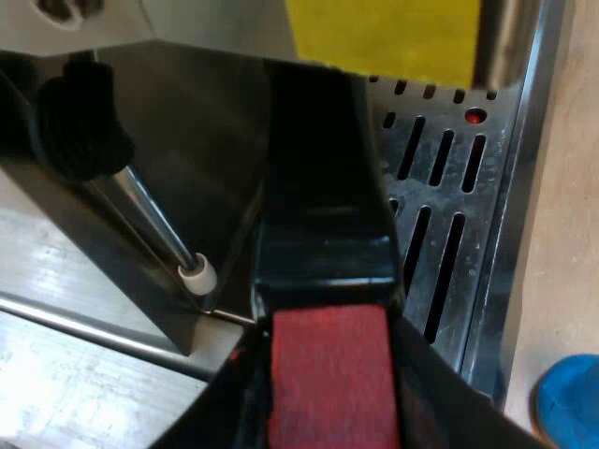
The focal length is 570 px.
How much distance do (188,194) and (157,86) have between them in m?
0.044

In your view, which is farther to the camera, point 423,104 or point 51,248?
point 423,104

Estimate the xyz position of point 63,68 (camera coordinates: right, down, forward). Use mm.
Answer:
(-60, -42, 140)

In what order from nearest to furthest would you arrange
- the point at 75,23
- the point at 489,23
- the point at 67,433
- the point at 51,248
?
1. the point at 489,23
2. the point at 75,23
3. the point at 67,433
4. the point at 51,248

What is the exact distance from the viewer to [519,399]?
0.881ft

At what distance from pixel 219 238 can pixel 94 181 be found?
86 mm

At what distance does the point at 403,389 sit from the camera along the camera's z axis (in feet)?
0.301

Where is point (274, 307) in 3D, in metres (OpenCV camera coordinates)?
(-0.005, 0.011, 0.094)

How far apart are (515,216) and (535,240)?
0.061 metres

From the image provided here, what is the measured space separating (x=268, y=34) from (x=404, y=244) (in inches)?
7.12

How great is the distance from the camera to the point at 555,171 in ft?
1.097

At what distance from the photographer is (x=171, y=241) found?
0.202 m

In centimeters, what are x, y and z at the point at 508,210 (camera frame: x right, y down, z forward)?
(9.2, -1.3, 26.1)

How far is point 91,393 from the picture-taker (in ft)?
0.792

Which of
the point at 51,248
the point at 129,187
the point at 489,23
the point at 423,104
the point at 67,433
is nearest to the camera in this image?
the point at 489,23

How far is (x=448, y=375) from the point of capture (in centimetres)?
9.1

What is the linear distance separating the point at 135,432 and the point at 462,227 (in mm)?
166

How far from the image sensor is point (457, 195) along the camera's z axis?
26.7cm

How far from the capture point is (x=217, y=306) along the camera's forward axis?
24.9 cm

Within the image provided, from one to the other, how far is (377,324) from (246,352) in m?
0.024

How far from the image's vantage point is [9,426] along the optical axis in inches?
9.38

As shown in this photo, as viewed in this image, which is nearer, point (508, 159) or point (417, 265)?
point (417, 265)

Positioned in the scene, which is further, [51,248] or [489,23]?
[51,248]
